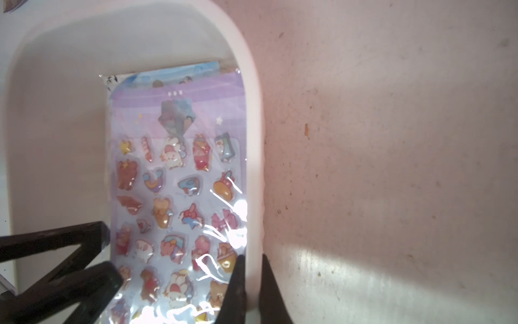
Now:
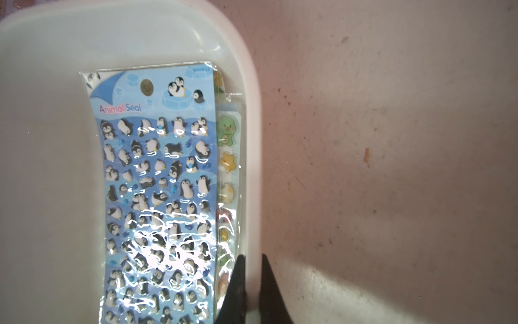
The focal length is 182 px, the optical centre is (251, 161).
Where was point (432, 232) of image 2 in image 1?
[360, 185]
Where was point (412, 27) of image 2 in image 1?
[330, 22]
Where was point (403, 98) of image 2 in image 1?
[329, 80]
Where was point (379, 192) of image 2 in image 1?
[319, 159]
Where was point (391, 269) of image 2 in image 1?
[334, 221]
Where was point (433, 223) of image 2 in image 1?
[360, 177]
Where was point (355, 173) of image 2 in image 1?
[300, 146]
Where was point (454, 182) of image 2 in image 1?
[370, 142]
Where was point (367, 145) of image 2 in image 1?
[306, 121]
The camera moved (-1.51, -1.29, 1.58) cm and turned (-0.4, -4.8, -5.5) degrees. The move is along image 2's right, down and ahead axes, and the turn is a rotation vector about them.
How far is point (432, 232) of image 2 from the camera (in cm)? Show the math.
Match in image 1: (360, 185)
Lens distortion: small
Corrected for the turn = (360, 185) rotated by (0.4, 4.8, 5.5) degrees = (379, 197)
Parallax in x = 379 - 432 = -53 px
Pixels from centre = 379 - 251 = 128 px
Depth = (focal length * move right - pixels from centre * move ahead) / parallax = (182 * (-1.51) - 128 * 1.58) / (-53) = (-274.82 - 202.24) / (-53) = -477.06 / (-53) = 9.0 cm
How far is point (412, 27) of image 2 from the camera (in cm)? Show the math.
Match in image 1: (330, 22)
Lens distortion: small, but non-square pixels can throw off triangulation
Depth by eye: about 8.9 cm
